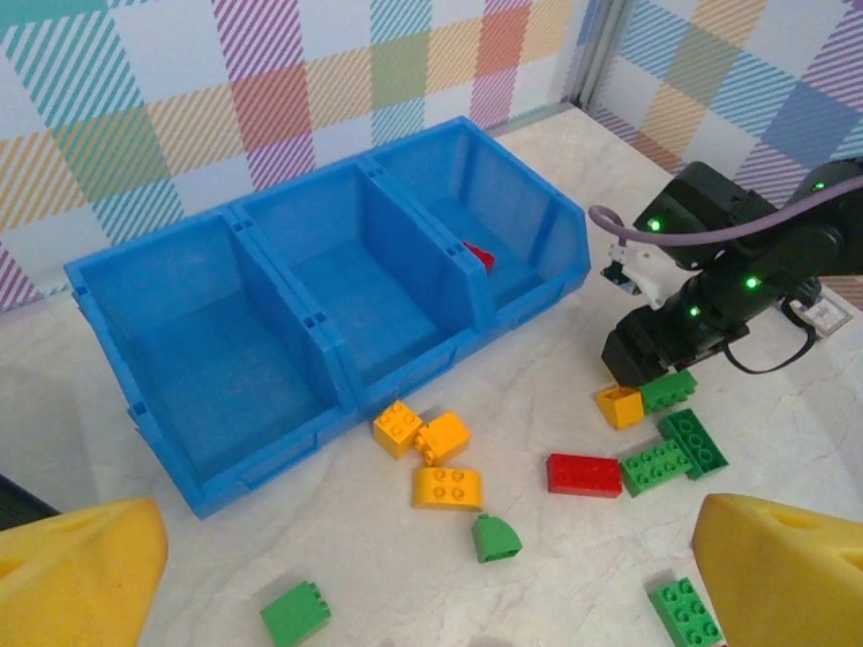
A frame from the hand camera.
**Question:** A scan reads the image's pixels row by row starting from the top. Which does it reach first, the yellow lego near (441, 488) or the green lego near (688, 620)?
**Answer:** The yellow lego.

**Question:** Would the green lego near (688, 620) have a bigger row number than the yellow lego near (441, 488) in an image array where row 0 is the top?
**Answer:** Yes.

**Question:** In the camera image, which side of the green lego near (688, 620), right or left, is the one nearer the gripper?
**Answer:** Left.

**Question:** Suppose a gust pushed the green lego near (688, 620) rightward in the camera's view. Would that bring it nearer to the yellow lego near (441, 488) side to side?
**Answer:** No.

